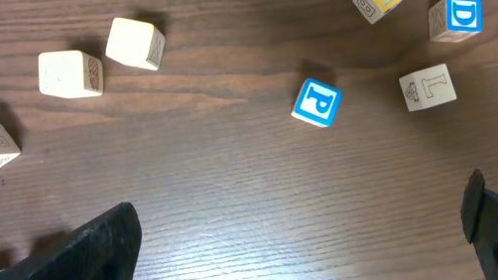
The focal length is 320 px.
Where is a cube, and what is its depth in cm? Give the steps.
Pixel: (70, 70)
Opposite edges: (70, 51), (70, 97)
Size in the image = 97 - 51 = 46 px
Real size ≈ 3.4 cm
Distance = focal length · real size / size in the image = 320 · 3.4 / 46 = 23.7 cm
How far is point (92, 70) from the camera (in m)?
0.245
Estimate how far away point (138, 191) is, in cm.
25.6
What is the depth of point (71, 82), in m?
0.230
